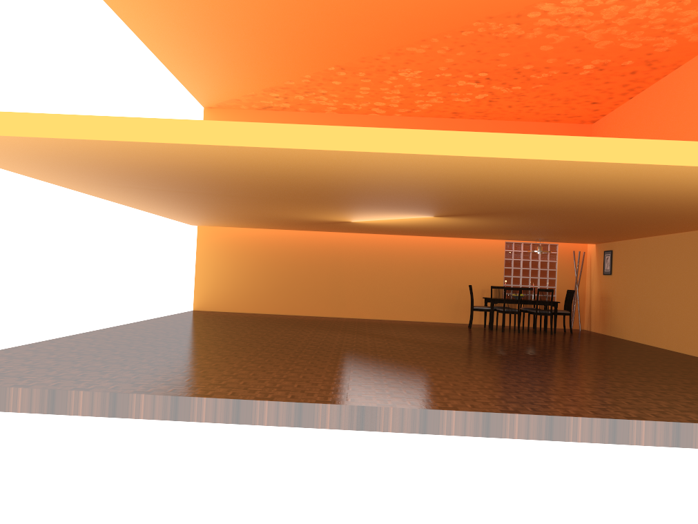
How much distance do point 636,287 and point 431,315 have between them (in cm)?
392

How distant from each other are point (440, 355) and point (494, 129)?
275 inches

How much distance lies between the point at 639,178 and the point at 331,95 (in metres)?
7.59

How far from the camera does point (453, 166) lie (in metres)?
4.54

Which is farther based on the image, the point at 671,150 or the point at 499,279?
the point at 499,279

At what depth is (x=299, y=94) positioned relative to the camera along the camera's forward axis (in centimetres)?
1143

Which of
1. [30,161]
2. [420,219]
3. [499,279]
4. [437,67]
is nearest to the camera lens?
[30,161]

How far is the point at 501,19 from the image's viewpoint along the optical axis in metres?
7.73

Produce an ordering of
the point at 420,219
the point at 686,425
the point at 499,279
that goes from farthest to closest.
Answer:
the point at 499,279 → the point at 420,219 → the point at 686,425

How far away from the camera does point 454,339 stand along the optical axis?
29.8ft

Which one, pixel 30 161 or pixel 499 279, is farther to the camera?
pixel 499 279

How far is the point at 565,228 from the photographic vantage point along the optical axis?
8.96 m

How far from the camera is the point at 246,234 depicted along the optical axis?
41.3ft

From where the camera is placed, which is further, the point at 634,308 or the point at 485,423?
the point at 634,308

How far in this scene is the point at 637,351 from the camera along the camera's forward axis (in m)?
8.64

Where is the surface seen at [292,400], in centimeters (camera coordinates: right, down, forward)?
(-39, 95, 419)

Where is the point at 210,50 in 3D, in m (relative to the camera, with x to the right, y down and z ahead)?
(-2.11, -3.22, 9.31)

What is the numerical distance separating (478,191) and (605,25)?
3696 millimetres

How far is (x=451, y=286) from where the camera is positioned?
41.0ft

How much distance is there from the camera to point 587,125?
1251 centimetres

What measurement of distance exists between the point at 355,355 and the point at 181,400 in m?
2.80

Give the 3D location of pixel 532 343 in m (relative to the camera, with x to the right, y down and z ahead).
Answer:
(2.70, 1.20, 9.01)

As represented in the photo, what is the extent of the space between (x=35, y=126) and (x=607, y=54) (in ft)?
25.1
